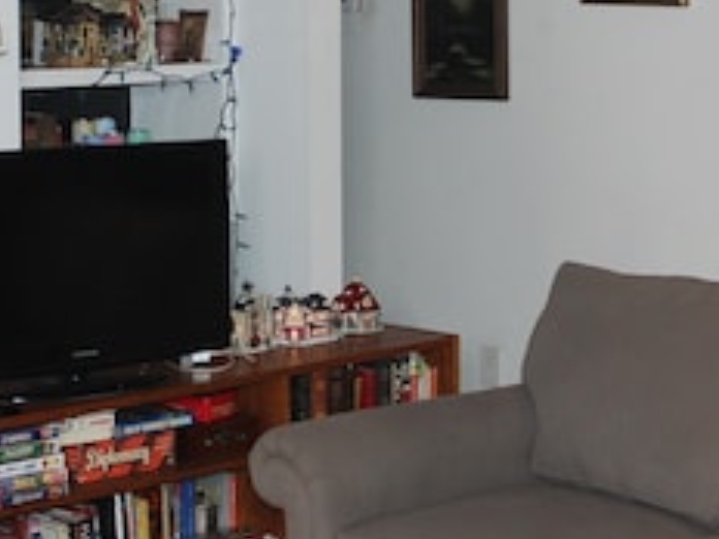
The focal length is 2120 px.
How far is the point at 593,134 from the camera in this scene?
271 inches

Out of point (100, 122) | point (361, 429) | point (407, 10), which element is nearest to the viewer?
point (361, 429)

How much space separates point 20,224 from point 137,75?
0.90m

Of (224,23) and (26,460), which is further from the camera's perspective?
(224,23)

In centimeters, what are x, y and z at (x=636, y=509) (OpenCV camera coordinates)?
(63, 55, 489)

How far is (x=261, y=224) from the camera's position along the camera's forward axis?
621cm

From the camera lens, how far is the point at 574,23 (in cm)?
690

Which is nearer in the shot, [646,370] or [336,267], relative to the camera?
[646,370]

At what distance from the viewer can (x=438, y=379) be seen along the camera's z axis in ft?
19.6

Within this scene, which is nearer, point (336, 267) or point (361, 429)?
point (361, 429)

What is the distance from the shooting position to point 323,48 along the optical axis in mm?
6064

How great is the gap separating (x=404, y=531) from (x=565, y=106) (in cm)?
255

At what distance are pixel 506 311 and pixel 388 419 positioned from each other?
223 centimetres

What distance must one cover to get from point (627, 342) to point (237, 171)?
1616 mm

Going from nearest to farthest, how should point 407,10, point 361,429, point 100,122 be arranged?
point 361,429 < point 100,122 < point 407,10

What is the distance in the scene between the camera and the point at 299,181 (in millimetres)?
6097

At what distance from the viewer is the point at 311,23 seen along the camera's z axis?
19.7 ft

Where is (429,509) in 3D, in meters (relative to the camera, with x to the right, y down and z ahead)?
(0.16, 0.55, 4.91)

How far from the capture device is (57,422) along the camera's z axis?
5.18m

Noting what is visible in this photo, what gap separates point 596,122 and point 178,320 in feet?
6.44

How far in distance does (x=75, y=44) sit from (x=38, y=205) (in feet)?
2.47

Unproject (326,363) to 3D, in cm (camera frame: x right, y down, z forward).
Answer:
(-9, 25, 567)

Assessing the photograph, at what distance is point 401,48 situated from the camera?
7464 millimetres
